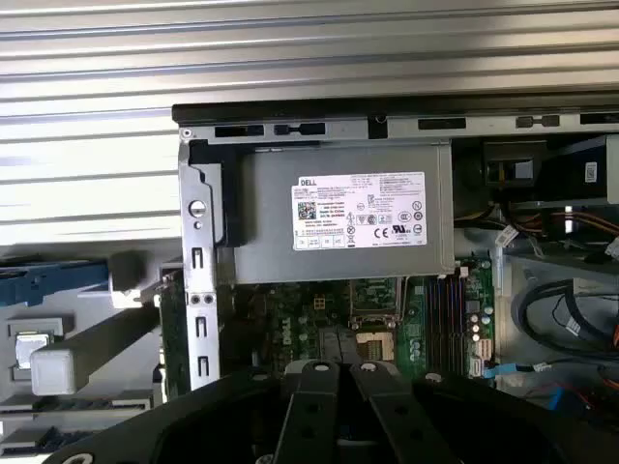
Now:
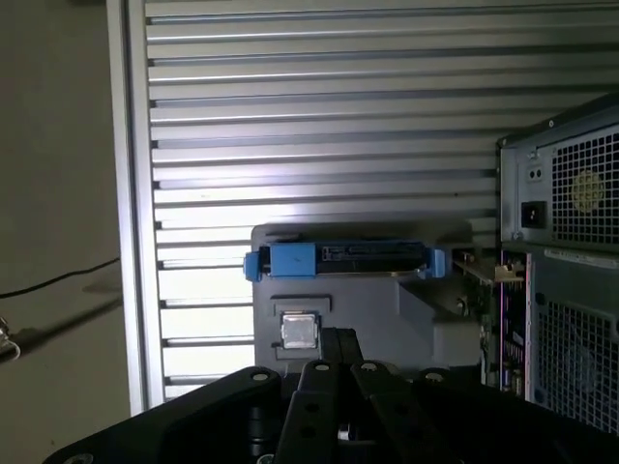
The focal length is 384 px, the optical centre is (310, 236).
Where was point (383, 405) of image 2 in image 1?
on the gripper
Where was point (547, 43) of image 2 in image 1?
[280, 58]
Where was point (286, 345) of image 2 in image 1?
[21, 366]
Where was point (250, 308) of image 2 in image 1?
out of view
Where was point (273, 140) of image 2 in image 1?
[11, 163]
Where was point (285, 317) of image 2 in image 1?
[19, 338]
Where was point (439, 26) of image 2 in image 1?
[170, 45]
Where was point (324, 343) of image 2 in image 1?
on the gripper
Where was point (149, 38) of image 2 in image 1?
out of view
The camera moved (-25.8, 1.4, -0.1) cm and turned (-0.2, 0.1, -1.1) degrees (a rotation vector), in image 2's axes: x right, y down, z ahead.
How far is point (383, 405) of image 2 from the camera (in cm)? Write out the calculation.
Match in image 1: it moves with the camera, so can't triangulate
Depth ≈ 9.4 cm
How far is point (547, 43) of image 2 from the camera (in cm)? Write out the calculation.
Match in image 1: (280, 58)
Lens distortion: small
Corrected for the turn = (280, 58) rotated by (0.2, -0.1, 1.1) degrees = (283, 56)
Disparity in x = 283 − 547 = -264 px
Pixels from centre = 283 − 310 = -27 px
Depth = (focal length × move right − pixels from centre × move ahead) ÷ disparity = (384 × (-25.8) − (-27) × (-0.1)) ÷ (-264) = (-9907.2 − 2.7) ÷ (-264) = -9909.9 ÷ (-264) = 37.5 cm
